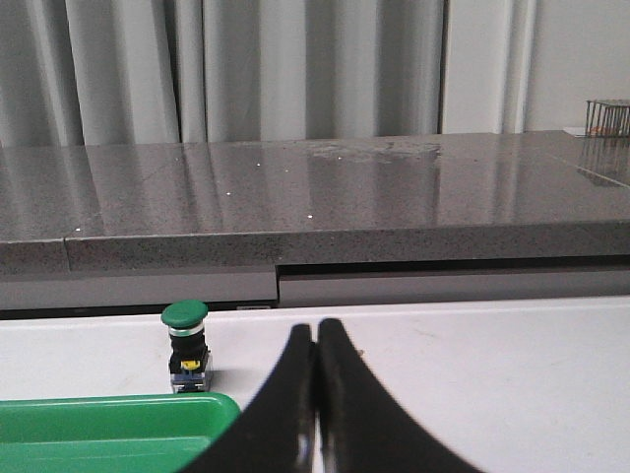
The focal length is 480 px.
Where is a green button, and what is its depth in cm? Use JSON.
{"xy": [184, 314], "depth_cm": 40.8}
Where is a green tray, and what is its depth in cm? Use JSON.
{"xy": [130, 433], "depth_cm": 38.0}
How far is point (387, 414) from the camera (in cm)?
7.4
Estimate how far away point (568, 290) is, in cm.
57.1
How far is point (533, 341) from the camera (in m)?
0.491
